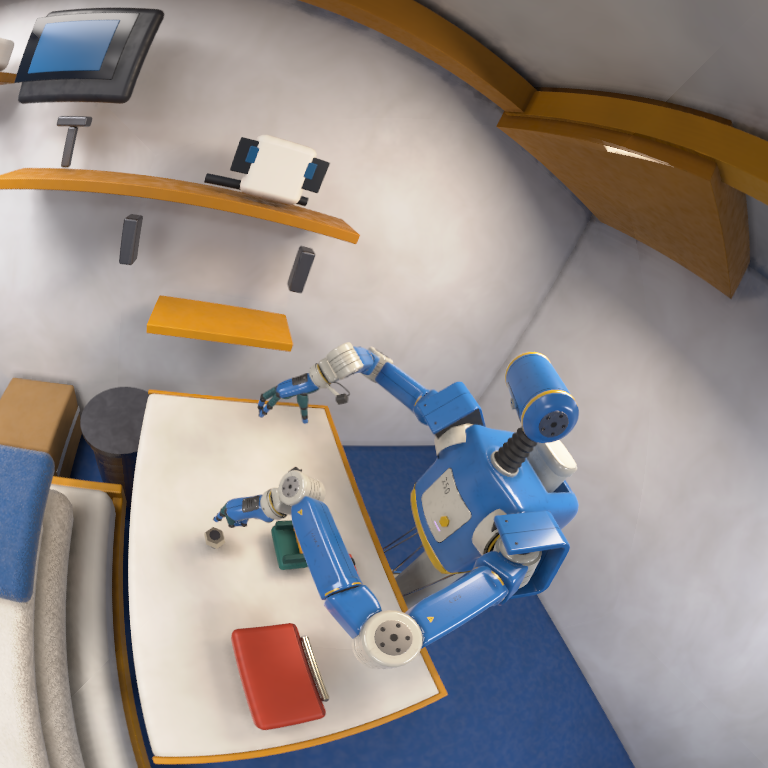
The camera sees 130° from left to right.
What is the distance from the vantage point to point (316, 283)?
5.142 ft

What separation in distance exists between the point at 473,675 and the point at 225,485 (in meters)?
1.658

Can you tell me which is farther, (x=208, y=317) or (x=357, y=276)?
(x=357, y=276)

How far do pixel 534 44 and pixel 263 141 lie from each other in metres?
0.996

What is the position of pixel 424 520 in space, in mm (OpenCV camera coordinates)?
(107, 360, 841)

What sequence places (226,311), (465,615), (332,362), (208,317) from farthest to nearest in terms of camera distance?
(226,311), (208,317), (332,362), (465,615)

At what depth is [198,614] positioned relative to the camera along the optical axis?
1.800 feet

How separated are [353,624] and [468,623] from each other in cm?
165.8

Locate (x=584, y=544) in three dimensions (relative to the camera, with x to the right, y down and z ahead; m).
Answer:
(1.268, 1.015, 1.716)

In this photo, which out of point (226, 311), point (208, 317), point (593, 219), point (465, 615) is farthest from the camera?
point (593, 219)

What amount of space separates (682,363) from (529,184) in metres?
1.317

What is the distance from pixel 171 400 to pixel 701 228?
6.550 feet

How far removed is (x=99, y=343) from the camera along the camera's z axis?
1.267 meters

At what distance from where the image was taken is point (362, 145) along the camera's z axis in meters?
1.199

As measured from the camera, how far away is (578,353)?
1950 millimetres

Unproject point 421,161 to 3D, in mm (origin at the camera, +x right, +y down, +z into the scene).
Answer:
(173, -1028, 1327)

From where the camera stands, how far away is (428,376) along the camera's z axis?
228.4 cm

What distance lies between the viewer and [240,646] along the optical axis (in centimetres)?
46.7

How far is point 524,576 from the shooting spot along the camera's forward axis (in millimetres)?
544

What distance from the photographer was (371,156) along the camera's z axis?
4.086 ft

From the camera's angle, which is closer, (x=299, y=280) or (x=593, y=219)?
(x=299, y=280)

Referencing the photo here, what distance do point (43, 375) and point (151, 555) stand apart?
1.510 m
